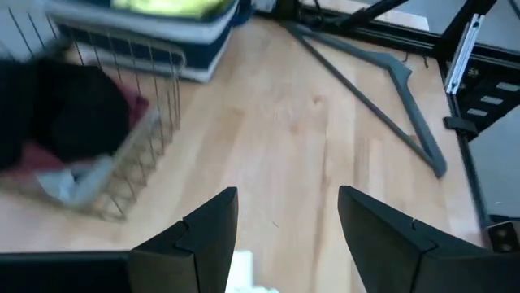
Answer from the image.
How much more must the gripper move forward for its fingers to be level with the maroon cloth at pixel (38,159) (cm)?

17.4 cm

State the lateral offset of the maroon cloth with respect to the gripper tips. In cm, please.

26.2 cm to the left

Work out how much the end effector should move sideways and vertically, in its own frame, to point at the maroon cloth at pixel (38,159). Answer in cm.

26.2 cm to the left, 5.6 cm down

